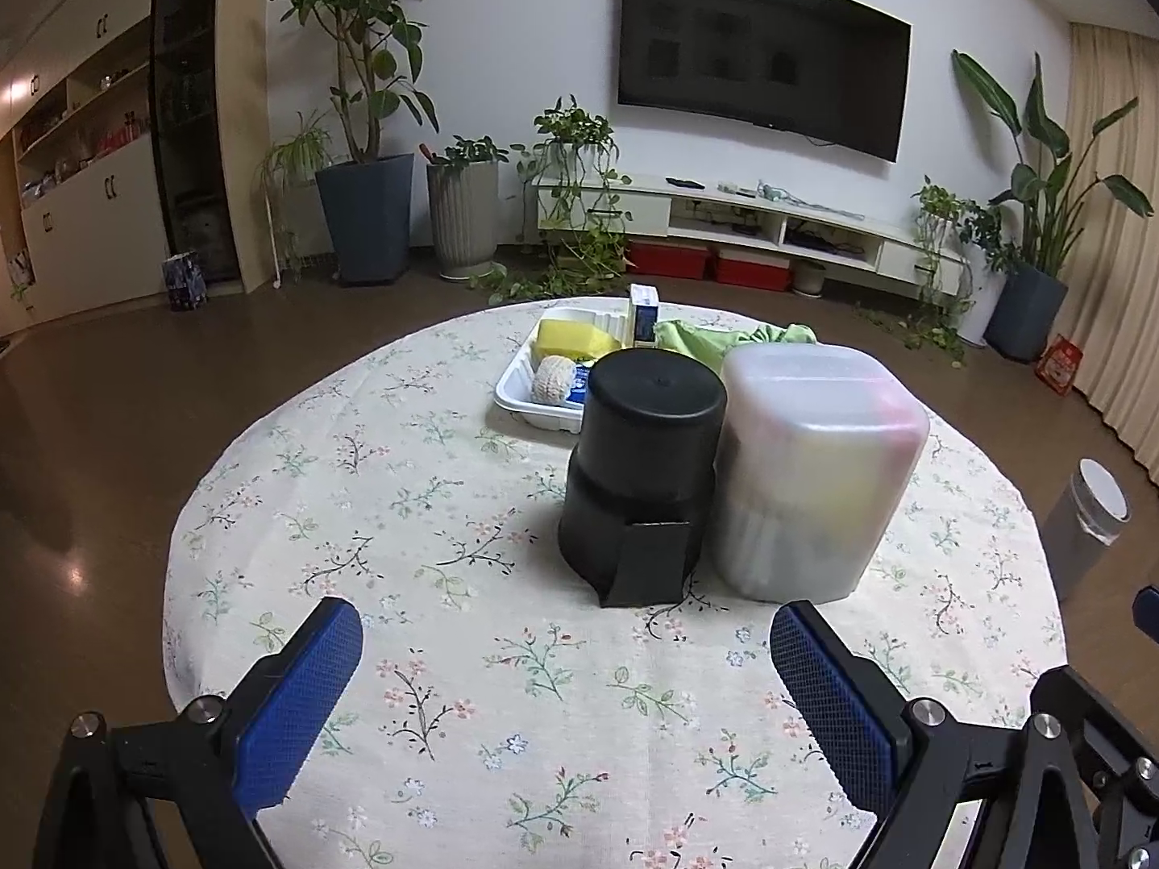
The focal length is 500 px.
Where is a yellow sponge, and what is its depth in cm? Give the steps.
Location: (578, 342)
Endpoints: (533, 342), (613, 337)
Span in pixels = √((613 − 533)² + (342 − 337)²) = 80 px
Actual span ≈ 6.8 cm
Depth = focal length × actual span ÷ span in pixels = 500 × 6.8 ÷ 80 = 42.5 cm
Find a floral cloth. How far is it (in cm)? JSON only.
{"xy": [533, 771], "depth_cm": 19.1}
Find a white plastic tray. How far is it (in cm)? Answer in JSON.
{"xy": [520, 392], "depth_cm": 38.7}
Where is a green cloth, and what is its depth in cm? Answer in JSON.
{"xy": [708, 346], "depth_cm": 37.9}
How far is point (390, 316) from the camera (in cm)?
166.9
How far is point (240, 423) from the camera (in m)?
1.186
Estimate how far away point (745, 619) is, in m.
0.256
